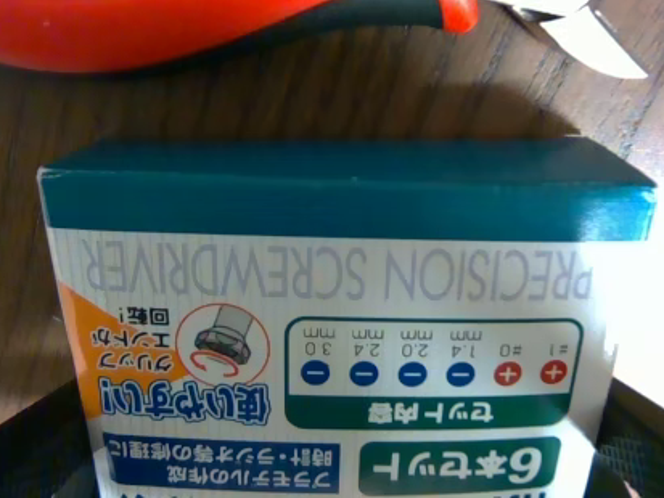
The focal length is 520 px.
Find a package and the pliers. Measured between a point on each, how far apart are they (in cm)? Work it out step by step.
Package: pixel (338, 299), depth ≈ 6.1 cm
Pliers: pixel (237, 8), depth ≈ 6.4 cm
Offset in the image plane ≈ 3.7 cm
Depth offset = 6.4 - 6.1 = 0.3 cm
Distance = √(offset in the image plane² + depth offset²) = √(3.7² + 0.3²) = 3.7 cm
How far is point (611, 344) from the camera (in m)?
0.064
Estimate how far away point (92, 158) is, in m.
0.063
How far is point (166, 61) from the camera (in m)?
0.069
